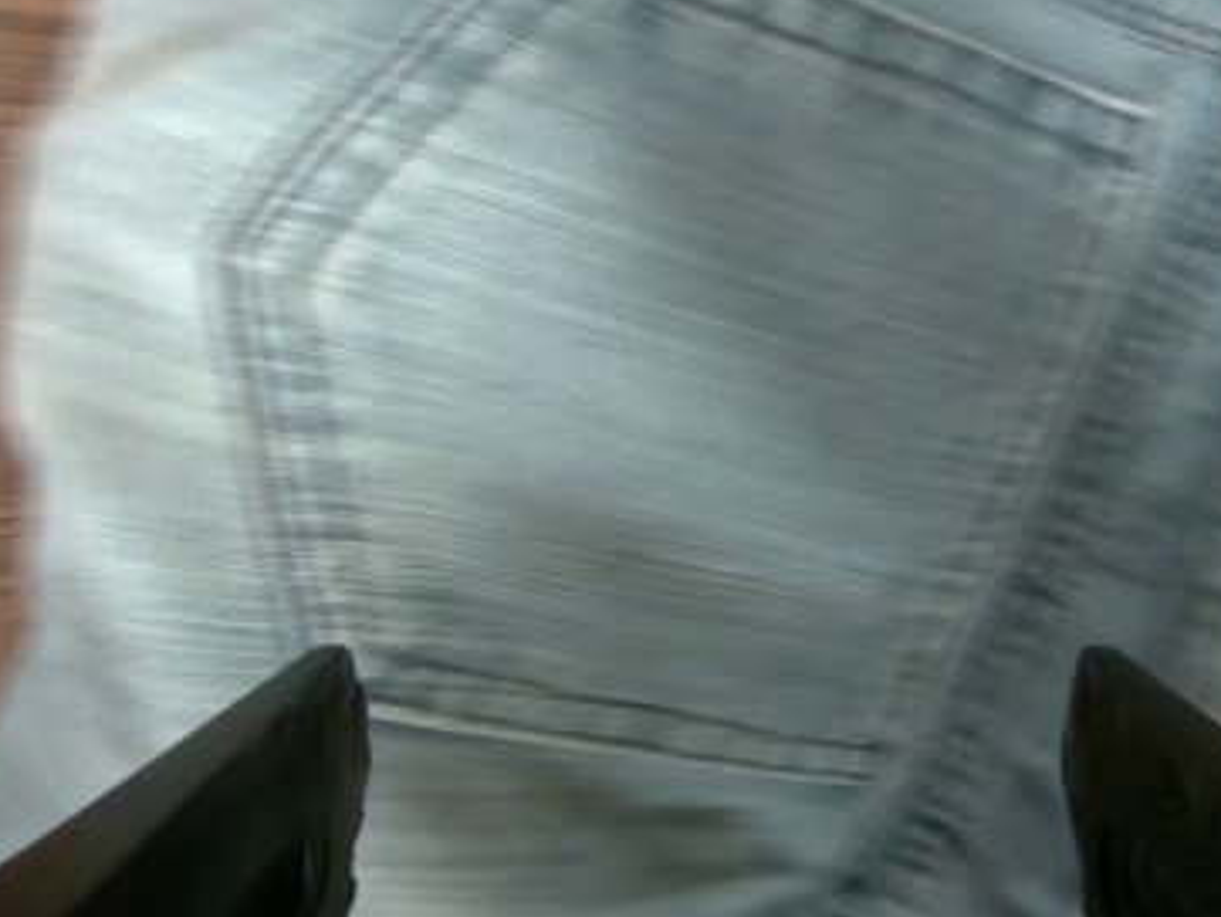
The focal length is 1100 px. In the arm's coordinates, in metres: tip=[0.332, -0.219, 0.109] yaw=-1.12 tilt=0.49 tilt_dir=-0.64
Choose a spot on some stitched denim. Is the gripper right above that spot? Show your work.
Stitched denim: pixel (742, 312)
Where the gripper would land: (441, 353)
Offset right in the picture ~ 0.061 m
Offset up in the picture ~ 0.003 m
Picture right, in the arm's axes = (cos(yaw), sin(yaw)) = (cos(-1.12), sin(-1.12)) = (0.436, -0.900)
Picture up, in the arm's axes = (-sin(yaw), cos(yaw)) = (0.900, 0.436)
Move = offset right * picture right + offset up * picture up = 0.061 * (0.436, -0.900) + 0.003 * (0.900, 0.436) = (0.029, -0.054) m
New position = tip + move = (0.332, -0.219) + (0.029, -0.054) = (0.361, -0.273) m
Length of the move = sqrt(0.029**2 + (-0.054)**2) = 0.061 m
Lined up (within 0.02 m)? 0.061 >= 0.02, so no
